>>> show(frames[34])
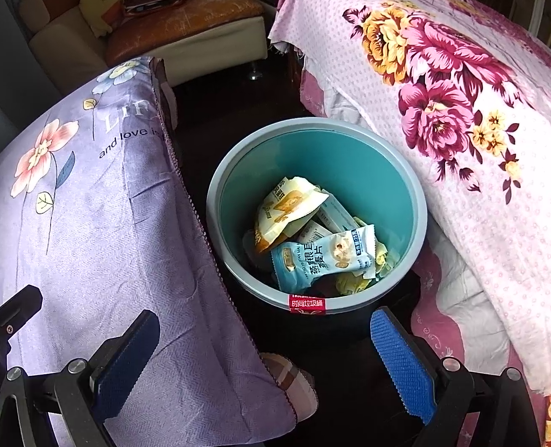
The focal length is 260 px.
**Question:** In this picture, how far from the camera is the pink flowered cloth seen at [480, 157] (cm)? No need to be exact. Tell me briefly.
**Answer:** 22 cm, roughly.

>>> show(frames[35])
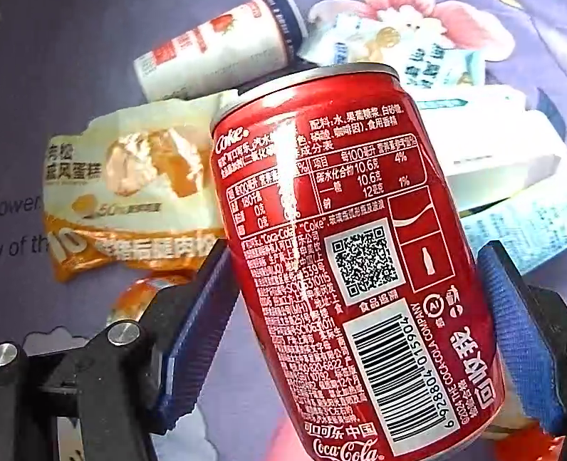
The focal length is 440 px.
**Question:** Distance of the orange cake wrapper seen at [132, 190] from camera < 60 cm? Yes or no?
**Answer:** yes

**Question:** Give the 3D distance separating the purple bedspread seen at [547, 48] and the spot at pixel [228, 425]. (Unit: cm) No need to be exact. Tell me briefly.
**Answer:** roughly 37 cm

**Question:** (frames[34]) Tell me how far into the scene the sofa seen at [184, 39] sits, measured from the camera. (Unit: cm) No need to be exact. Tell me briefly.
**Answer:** 74 cm or so.

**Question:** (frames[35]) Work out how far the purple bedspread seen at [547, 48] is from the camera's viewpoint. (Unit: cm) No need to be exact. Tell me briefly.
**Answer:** 30 cm or so.

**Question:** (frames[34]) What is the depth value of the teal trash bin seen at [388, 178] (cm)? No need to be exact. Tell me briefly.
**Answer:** 30 cm from the camera.

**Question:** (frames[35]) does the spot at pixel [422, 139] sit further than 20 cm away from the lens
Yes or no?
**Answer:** no

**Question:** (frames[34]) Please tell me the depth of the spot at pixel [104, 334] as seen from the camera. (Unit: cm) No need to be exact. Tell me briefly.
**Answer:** Roughly 16 cm from the viewpoint.

